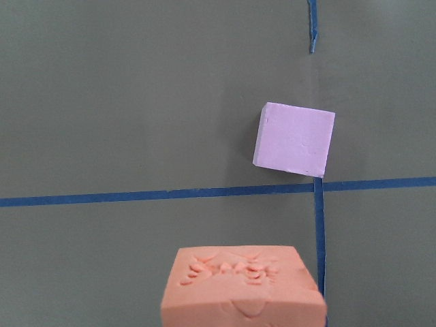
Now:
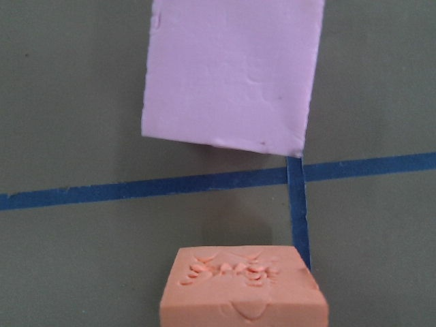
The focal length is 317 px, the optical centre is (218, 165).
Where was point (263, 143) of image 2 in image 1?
[307, 171]
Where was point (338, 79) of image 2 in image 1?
[342, 139]
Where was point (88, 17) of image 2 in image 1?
[217, 104]
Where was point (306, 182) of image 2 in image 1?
[323, 192]
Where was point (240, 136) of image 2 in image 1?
[298, 168]
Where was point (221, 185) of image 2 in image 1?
[279, 191]
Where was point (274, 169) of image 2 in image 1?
[307, 184]
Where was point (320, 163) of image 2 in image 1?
[331, 182]
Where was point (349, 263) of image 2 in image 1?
[346, 237]
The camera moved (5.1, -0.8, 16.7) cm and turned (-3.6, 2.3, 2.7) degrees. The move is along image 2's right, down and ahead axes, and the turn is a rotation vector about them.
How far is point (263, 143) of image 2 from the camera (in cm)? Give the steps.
Same point in image 1: (307, 171)
Lens distortion: small
Corrected for the turn = (307, 171) rotated by (3.6, -2.3, -2.7) degrees = (293, 147)
Disparity in x = 293 − 263 = 30 px
Pixels from centre = 293 − 218 = 75 px
Depth = (focal length × move right − pixels from centre × move ahead) / disparity = (317 × 5.1 − 75 × 16.7) / 30 = (1616.7 − 1252.5) / 30 = 364.2 / 30 = 12.1 cm
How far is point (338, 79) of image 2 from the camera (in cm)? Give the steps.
Same point in image 1: (342, 139)
Lens distortion: small
Corrected for the turn = (342, 139) rotated by (3.6, -2.3, -2.7) degrees = (327, 114)
Disparity in y = 114 − 79 = 35 px
Pixels from centre = 114 − 165 = -51 px
Depth = (focal length × move down − pixels from centre × move ahead) / disparity = (317 × (-0.8) − (-51) × 16.7) / 35 = (-253.6 − (-851.7)) / 35 = 598.1 / 35 = 17.1 cm
